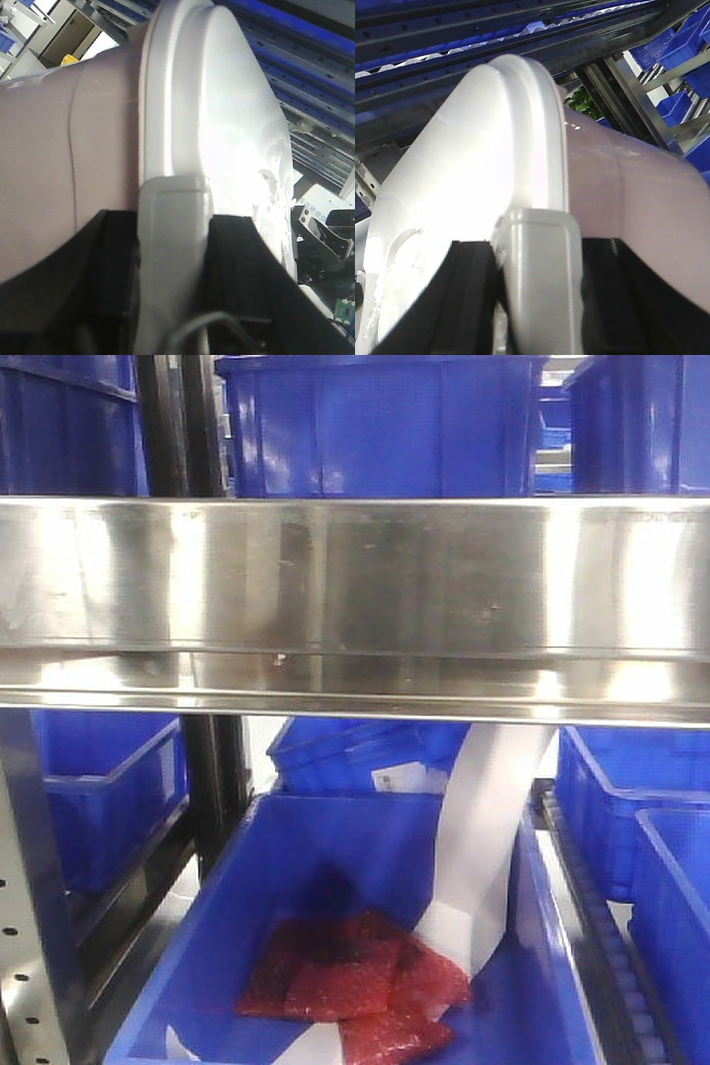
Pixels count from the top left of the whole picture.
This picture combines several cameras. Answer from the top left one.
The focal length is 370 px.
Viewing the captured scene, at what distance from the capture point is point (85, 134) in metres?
0.135

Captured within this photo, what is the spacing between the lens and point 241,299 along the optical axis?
0.077 m

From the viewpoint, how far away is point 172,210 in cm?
10.1

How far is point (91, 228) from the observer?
9.6cm

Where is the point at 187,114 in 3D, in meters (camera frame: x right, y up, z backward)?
(0.003, 0.019, -0.111)

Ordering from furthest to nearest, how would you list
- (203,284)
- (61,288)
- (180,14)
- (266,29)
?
(266,29), (180,14), (203,284), (61,288)

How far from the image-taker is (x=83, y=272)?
3.11 inches

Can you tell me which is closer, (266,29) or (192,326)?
(192,326)

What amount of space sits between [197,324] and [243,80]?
110 millimetres

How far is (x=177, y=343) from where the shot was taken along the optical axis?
9.8cm

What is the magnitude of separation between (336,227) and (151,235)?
40.2 cm

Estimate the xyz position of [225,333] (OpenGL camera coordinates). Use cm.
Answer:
(1.0, -3.2, -7.8)

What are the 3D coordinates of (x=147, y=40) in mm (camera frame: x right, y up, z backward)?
(-9, 44, -116)

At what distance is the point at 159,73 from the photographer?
11.0 cm

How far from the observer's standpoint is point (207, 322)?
0.298 ft

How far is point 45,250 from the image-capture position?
14.6 cm

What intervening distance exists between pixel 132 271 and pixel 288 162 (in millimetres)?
198

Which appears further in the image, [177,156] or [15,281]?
[177,156]

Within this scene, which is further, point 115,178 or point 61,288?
point 115,178

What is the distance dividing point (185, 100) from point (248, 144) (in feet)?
0.231

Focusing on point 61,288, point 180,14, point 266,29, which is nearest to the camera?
point 61,288

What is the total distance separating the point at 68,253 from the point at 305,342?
51mm

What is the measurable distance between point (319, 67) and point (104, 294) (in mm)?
501
